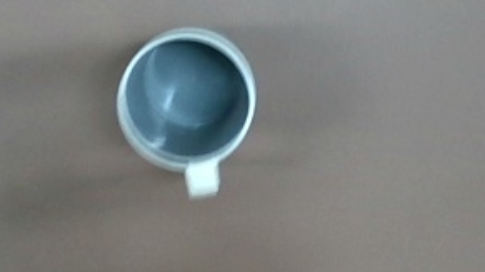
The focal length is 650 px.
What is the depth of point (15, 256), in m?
0.515
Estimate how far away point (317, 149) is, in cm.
49.7
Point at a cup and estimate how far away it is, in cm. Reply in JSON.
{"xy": [187, 90], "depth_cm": 47.7}
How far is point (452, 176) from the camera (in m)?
0.500
